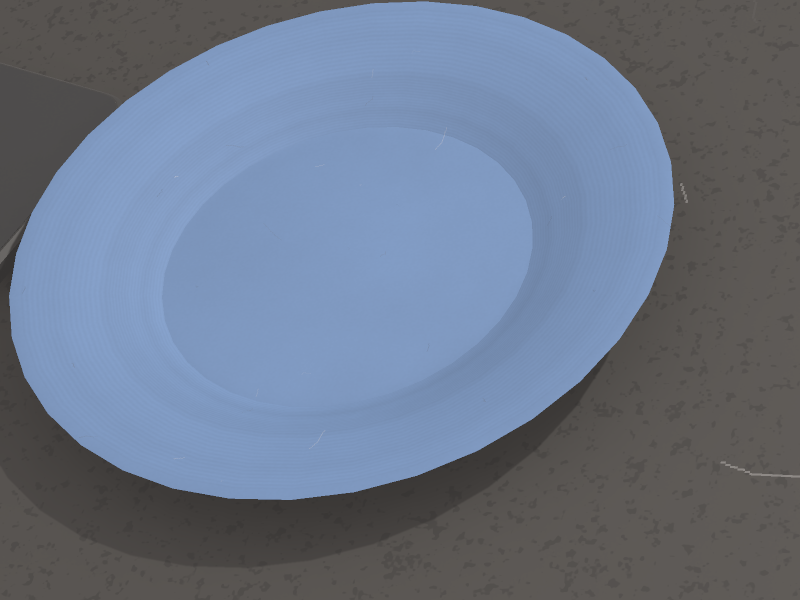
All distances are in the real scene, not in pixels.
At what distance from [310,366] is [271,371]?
0.01 m

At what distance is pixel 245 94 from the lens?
0.72 metres

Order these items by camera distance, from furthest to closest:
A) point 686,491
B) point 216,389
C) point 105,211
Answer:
1. point 105,211
2. point 216,389
3. point 686,491

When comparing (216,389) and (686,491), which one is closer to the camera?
(686,491)

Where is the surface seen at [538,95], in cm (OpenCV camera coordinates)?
(3.7, -5.5, 69.3)

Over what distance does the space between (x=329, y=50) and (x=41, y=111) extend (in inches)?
3.37

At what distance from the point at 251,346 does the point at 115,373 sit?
0.04 metres

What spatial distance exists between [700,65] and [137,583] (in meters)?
0.21

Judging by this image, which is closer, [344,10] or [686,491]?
[686,491]

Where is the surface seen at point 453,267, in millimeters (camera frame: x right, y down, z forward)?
(14, -8, 668)

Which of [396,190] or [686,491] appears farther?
[396,190]

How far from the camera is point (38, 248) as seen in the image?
2.264 feet

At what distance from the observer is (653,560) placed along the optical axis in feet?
1.96

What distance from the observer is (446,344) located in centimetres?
65.0

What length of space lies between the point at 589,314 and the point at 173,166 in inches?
5.41

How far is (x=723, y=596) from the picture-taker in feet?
1.92

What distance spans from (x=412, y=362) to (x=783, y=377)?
0.09 m

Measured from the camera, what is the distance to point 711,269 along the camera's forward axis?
2.144 ft

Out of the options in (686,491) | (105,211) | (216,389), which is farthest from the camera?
(105,211)

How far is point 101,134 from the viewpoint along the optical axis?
715mm

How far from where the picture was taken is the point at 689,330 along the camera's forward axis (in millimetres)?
641

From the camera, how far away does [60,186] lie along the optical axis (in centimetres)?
70.4

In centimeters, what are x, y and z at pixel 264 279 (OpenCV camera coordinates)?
(-3.6, -0.5, 68.0)
